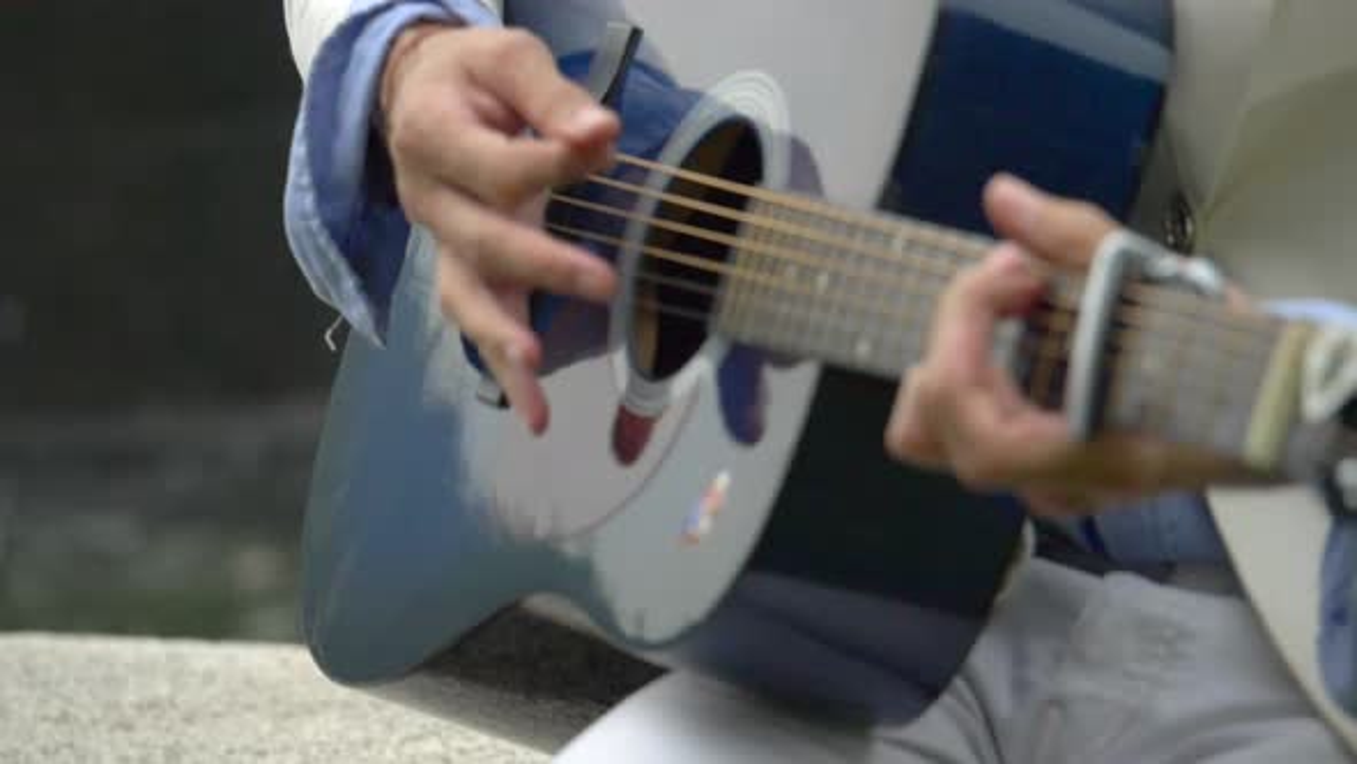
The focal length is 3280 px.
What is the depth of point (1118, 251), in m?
0.99
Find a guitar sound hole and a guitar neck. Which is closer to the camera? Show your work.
Guitar sound hole: at (691, 251), depth ≈ 126.2 cm
Guitar neck: at (907, 277), depth ≈ 107.4 cm
Comparison: 107.4 < 126.2
Closer to the camera: guitar neck
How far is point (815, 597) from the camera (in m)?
1.20
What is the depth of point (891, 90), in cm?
117.9
